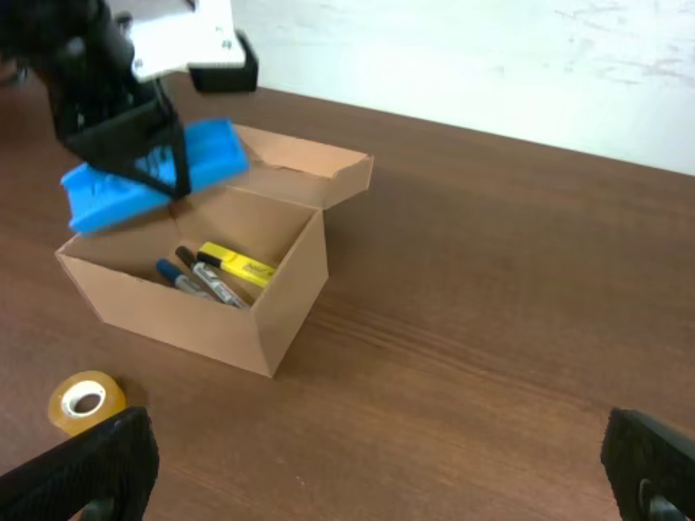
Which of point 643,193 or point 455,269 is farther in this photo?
point 643,193

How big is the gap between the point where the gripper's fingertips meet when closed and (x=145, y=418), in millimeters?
47

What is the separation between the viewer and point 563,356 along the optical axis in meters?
0.444

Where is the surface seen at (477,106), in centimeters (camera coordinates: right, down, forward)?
(19.7, -23.3, 69.4)

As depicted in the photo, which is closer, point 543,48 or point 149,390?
point 149,390

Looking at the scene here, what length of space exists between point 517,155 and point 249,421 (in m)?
0.513

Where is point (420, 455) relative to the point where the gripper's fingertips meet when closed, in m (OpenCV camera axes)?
(0.054, 0.128, 0.294)

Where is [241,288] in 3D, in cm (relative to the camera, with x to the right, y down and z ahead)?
(-11.2, 3.0, 51.2)

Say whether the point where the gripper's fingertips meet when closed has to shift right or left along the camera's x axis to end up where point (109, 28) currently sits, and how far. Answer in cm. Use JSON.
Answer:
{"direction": "left", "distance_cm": 14.6}

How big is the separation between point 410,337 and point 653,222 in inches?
14.32

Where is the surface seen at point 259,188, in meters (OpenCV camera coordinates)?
(-0.088, -0.073, 0.487)

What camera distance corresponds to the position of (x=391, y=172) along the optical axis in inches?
25.58

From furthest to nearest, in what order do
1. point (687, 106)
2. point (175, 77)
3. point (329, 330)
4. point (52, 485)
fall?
point (175, 77)
point (687, 106)
point (329, 330)
point (52, 485)

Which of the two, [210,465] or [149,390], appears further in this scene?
[149,390]

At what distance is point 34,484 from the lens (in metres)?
0.067

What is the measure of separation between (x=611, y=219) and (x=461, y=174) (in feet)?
0.668

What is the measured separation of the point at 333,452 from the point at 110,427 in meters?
0.339

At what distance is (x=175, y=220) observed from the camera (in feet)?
1.784

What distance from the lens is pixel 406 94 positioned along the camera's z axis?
0.729 metres

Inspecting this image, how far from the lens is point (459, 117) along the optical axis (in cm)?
71.9

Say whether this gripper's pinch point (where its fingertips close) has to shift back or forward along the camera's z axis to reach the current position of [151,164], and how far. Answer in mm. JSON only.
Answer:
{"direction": "forward", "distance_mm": 267}

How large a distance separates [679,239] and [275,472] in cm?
53.1

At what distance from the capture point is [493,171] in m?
0.645

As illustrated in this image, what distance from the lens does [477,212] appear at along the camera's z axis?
590mm

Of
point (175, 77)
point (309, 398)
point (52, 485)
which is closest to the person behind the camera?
point (52, 485)

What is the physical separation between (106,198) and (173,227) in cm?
16.6

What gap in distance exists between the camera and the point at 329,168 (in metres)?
0.572
